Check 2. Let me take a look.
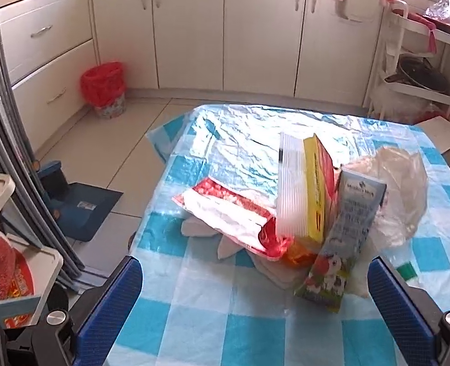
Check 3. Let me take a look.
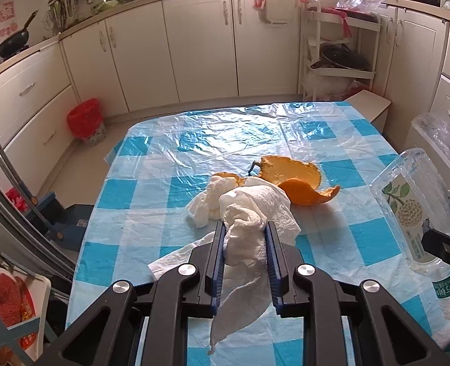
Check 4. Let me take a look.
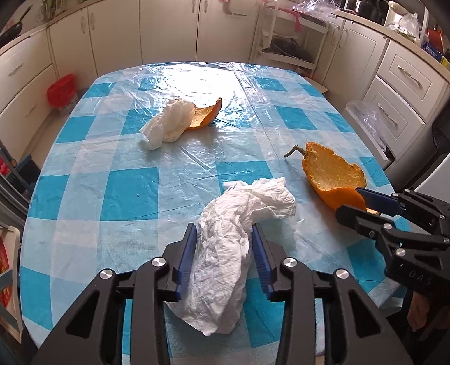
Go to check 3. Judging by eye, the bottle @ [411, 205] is 11.8 cm from the camera.
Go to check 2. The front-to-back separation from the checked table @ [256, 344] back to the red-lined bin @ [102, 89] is 102.3 cm.
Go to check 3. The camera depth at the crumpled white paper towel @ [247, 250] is 11.0 cm.
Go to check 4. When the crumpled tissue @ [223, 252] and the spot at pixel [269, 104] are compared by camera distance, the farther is the spot at pixel [269, 104].
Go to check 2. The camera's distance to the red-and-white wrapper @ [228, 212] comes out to 32.2 cm.
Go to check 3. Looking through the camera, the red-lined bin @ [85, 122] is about 107.9 cm away.
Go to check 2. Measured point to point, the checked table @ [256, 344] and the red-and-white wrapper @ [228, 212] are 15.1 cm apart.
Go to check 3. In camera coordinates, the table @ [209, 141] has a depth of 36.4 cm.
